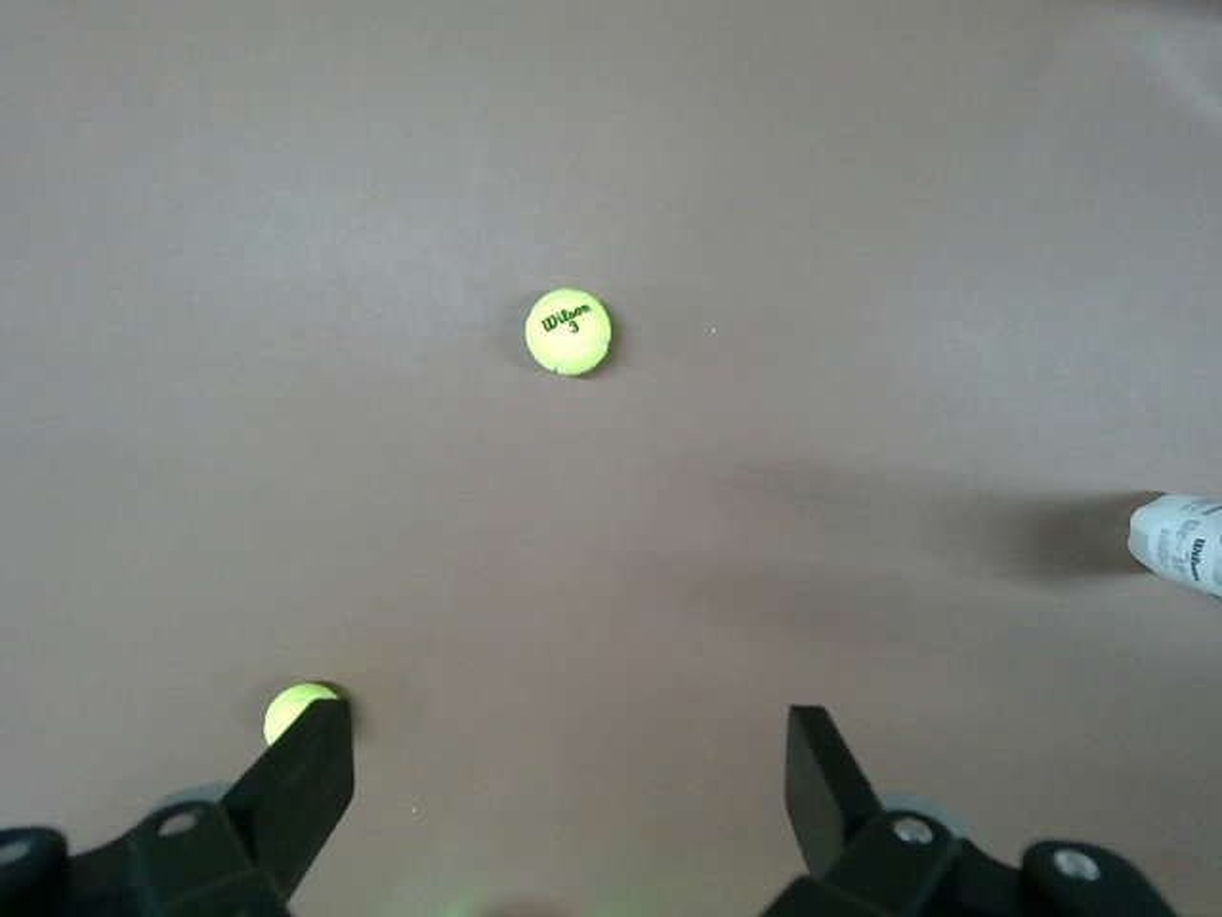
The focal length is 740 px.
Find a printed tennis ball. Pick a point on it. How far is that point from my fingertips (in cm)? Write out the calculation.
Where the fingertips would meet: at (570, 746), depth ~ 16.4 cm
Printed tennis ball: at (569, 323), depth ~ 58.3 cm
Ahead = object depth - fingertip depth = 58.3 - 16.4 = 41.9 cm
Right of the fingertips ~ -2.7 cm
Down from the fingertips ~ -17.5 cm
Straight-line distance = sqrt(ahead**2 + right**2 + down**2) = sqrt(41.9**2 + (-2.7)**2 + (-17.5)**2) = 45.5 cm
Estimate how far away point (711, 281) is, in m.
0.633
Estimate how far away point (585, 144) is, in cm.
61.8
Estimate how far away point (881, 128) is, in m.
0.613
